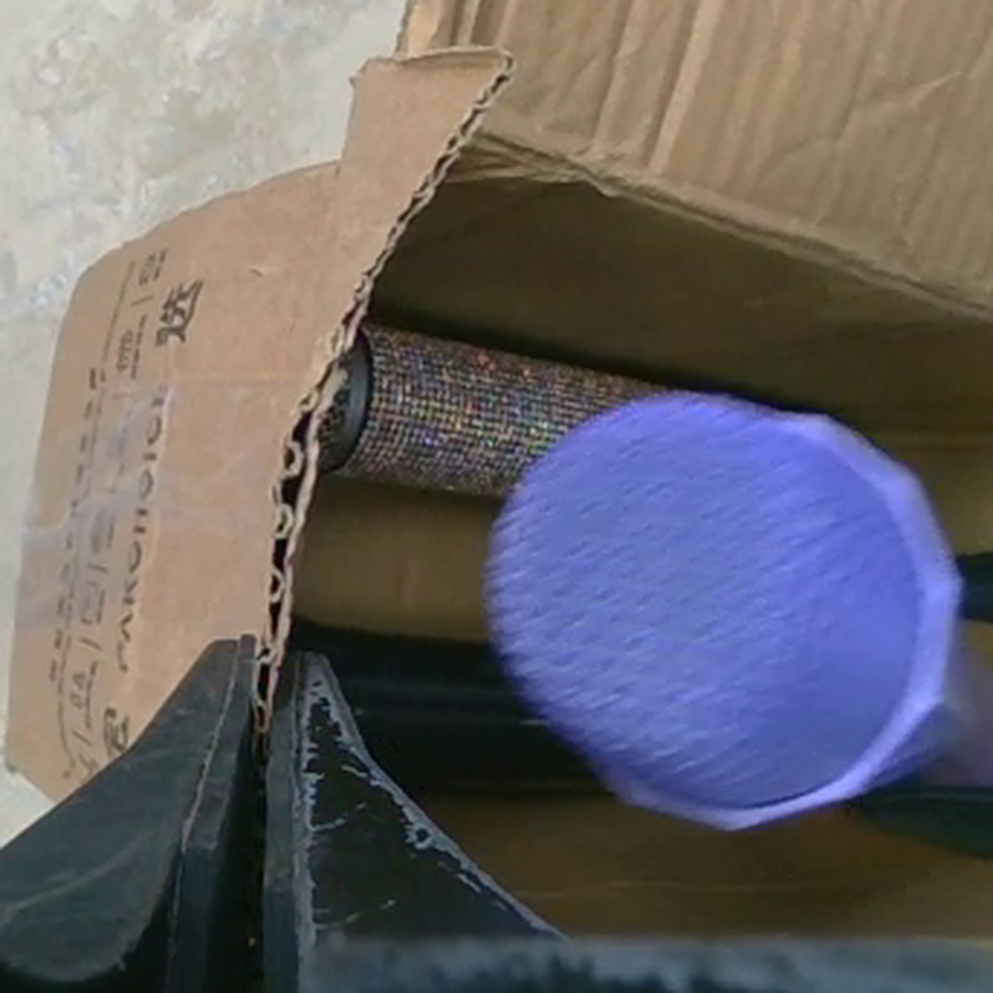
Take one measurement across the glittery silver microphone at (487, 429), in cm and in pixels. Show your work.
True size ~ 3.3 cm
Endpoints: (475, 494), (503, 355)
Size in the image = sqrt((503 - 475)**2 + (494 - 355)**2) = 142 px
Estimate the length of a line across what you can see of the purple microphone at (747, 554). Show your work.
True size ~ 4.7 cm
Endpoints: (724, 399), (786, 815)
Size in the image = sqrt((786 - 724)**2 + (815 - 399)**2) = 421 px
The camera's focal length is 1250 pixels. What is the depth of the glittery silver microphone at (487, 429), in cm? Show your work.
Distance from the camera = focal length * true size / size in the image = 1250 * 3.3 / 142 = 29.0 cm
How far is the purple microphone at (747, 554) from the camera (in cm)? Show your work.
Distance from the camera = focal length * true size / size in the image = 1250 * 4.7 / 421 = 14.0 cm
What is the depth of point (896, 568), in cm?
13.6
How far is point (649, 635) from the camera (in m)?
0.14
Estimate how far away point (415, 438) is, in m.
0.29
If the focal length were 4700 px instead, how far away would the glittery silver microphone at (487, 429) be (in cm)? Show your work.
Distance from the camera = focal length * true size / size in the image = 4700 * 3.3 / 142 = 109.2 cm
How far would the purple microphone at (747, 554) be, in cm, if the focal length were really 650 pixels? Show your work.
Distance from the camera = focal length * true size / size in the image = 650 * 4.7 / 421 = 7.3 cm
